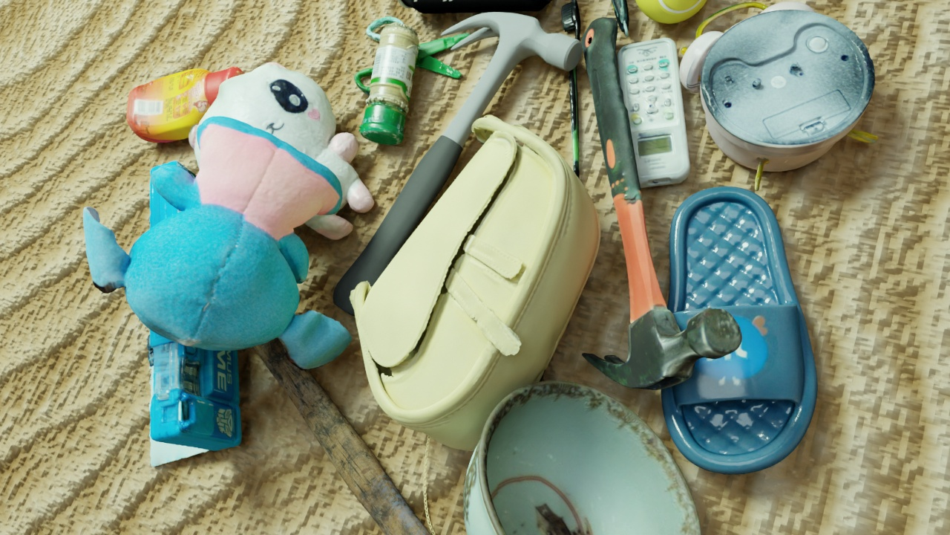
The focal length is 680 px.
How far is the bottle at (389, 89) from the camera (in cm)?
64.5
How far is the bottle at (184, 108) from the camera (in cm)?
72.3
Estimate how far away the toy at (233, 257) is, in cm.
54.1
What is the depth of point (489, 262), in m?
0.468
